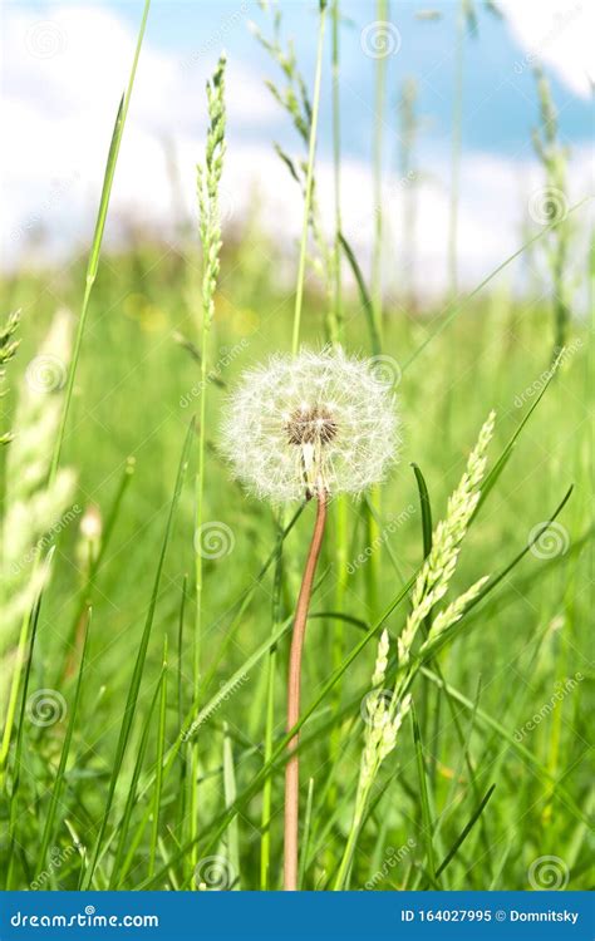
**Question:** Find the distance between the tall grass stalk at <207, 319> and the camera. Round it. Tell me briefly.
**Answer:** The camera sees the tall grass stalk at <207, 319> at a depth of 43cm.

